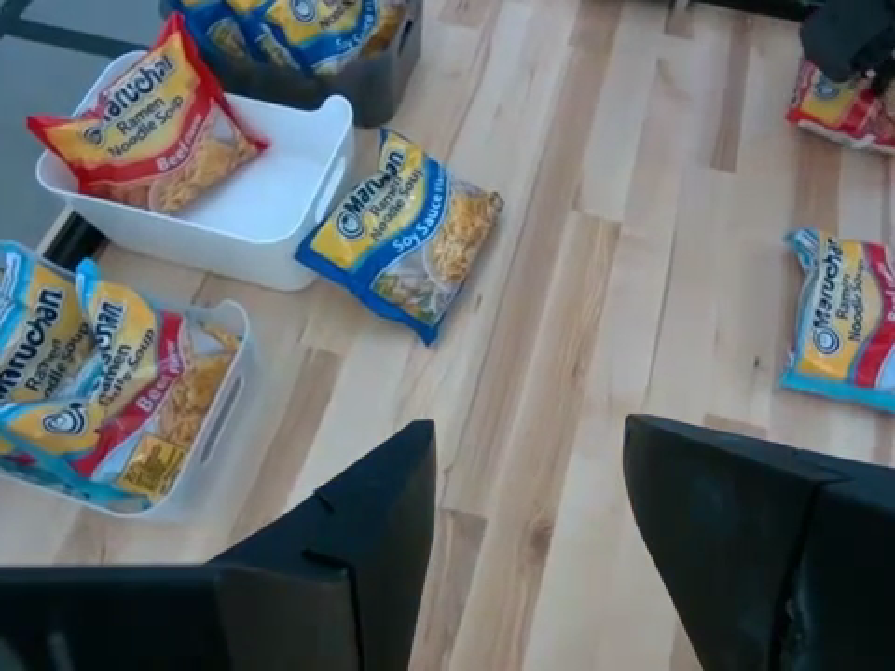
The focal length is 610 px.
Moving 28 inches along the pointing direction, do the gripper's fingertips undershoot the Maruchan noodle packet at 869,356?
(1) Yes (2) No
2
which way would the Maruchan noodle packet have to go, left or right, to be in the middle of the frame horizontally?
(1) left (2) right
1
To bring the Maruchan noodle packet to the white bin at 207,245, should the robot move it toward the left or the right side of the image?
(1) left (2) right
1
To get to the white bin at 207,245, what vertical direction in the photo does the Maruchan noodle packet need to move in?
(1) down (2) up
2
